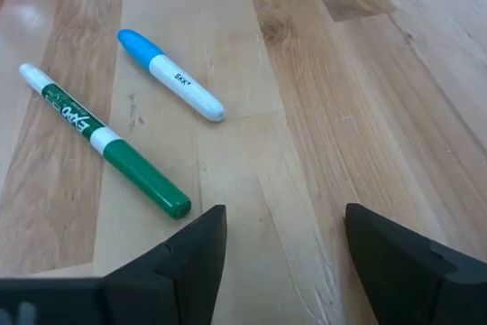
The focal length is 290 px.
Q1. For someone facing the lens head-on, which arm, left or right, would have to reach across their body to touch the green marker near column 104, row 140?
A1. left

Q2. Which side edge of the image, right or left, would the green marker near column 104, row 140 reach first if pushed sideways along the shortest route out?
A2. left

